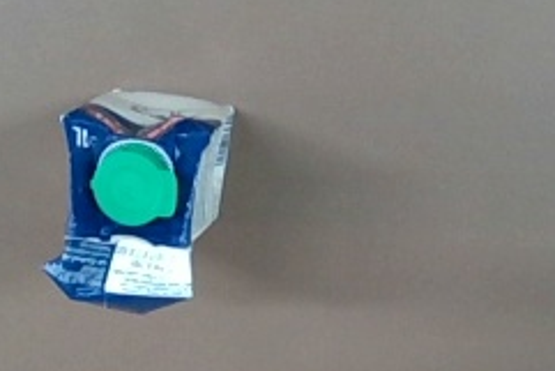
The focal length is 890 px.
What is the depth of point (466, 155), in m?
0.543
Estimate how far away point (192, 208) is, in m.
0.366
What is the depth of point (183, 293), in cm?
36.5
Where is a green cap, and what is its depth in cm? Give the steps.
Location: (134, 185)
Edge pixels: (133, 139), (133, 224)
Size in pixels = 224 - 139 = 85 px
Actual size ~ 3.4 cm
Depth = focal length * actual size / size in pixels = 890 * 3.4 / 85 = 35.6 cm
